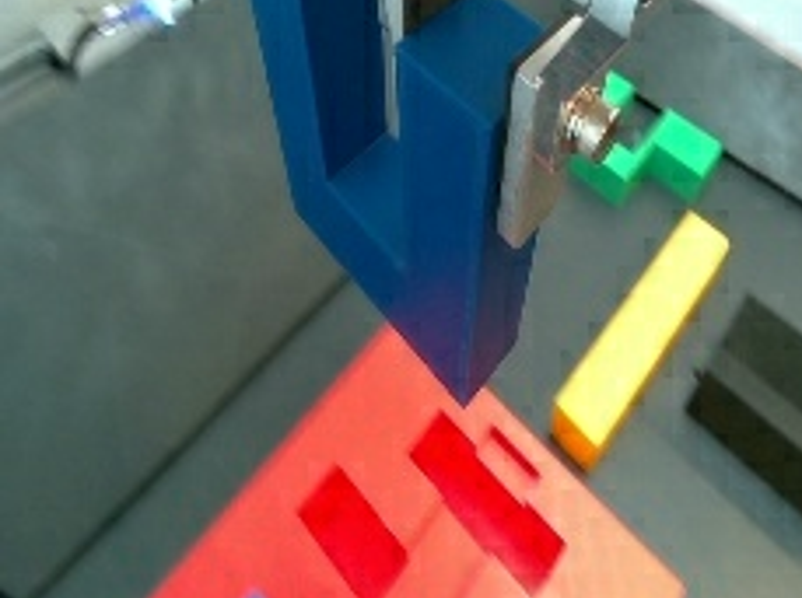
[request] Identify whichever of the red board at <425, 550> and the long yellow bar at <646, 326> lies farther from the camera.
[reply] Looks like the long yellow bar.
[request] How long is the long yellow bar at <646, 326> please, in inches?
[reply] Looks like 8.0 in.
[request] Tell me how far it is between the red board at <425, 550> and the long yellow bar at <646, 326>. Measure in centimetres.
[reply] That's roughly 21.6 cm.
